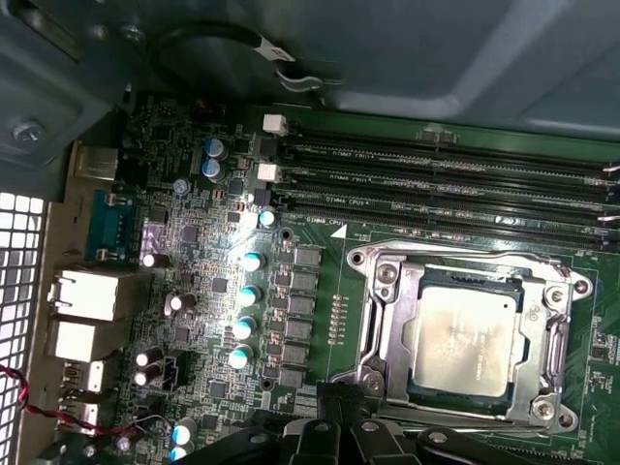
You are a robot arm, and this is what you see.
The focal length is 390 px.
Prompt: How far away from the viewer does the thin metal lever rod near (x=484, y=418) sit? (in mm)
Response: The thin metal lever rod near (x=484, y=418) sits 158 millimeters from the camera.

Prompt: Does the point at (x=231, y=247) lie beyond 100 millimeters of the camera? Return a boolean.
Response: True

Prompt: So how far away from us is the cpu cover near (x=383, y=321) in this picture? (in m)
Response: The cpu cover near (x=383, y=321) lies at roughly 0.161 meters from the camera.

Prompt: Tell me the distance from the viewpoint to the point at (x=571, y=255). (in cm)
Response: The point at (x=571, y=255) is at a depth of 16.1 centimeters.

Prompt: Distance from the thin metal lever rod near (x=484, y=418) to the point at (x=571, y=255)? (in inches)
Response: The Euclidean distance from the point at (x=571, y=255) to the thin metal lever rod near (x=484, y=418) measures 3.1 inches.

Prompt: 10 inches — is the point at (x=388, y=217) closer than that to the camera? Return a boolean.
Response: True

